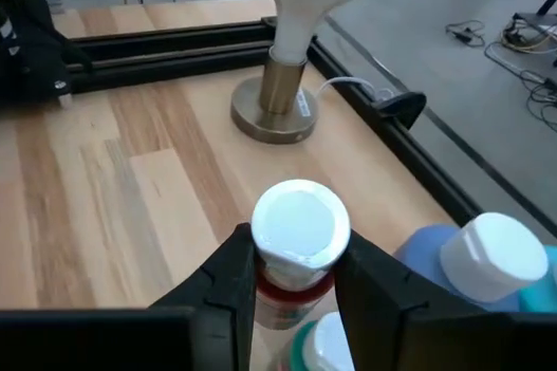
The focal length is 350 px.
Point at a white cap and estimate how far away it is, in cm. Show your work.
Position in the image: (491, 256)
Edge pixels: (452, 285), (530, 232)
Size in the image = √((530 - 452)² + (285 - 232)²) = 94 px
Real size ≈ 3.4 cm
Depth = focal length × real size / size in the image = 350 × 3.4 / 94 = 12.7 cm
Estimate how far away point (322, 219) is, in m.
0.093
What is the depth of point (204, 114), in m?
0.377
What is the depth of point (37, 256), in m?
0.254
